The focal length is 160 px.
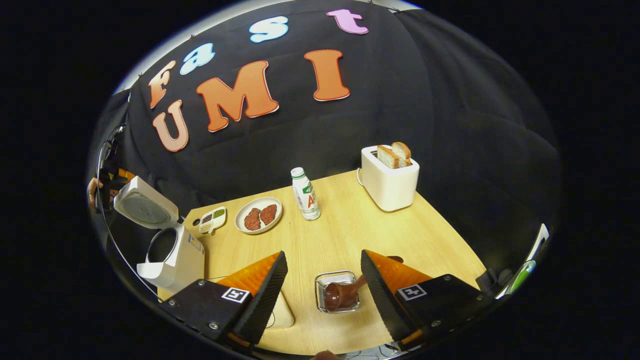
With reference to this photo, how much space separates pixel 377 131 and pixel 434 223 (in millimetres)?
557

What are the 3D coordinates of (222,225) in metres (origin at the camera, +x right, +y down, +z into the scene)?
(-0.425, 0.202, 0.567)

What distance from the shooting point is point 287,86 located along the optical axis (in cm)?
55.1

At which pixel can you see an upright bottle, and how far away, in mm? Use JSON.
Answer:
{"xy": [306, 194], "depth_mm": 460}

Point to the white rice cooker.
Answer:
(172, 255)

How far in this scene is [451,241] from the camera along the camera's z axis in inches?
11.52

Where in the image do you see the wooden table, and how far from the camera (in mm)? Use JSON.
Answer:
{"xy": [425, 235], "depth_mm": 346}

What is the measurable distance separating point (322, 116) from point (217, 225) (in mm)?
706

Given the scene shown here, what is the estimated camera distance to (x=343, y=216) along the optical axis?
49.9cm

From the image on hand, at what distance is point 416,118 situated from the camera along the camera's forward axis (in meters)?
0.63

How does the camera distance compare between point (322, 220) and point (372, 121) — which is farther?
point (372, 121)

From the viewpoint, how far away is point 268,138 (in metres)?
0.67

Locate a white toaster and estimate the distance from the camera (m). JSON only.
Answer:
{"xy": [389, 180], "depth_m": 0.393}

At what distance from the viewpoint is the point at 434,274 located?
0.24 metres

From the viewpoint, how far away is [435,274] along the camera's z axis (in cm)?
23.6

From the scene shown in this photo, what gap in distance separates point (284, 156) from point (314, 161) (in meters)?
0.15

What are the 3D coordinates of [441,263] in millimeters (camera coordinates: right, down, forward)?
(282, 213, 255)

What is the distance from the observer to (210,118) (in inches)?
21.74

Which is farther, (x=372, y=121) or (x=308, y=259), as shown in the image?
(x=372, y=121)

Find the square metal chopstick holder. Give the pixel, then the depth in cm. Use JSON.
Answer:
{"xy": [320, 281], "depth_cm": 24.0}

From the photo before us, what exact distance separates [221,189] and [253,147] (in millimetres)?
367

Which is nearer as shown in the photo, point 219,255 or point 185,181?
point 219,255

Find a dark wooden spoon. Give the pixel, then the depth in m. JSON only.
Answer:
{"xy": [343, 295], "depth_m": 0.194}
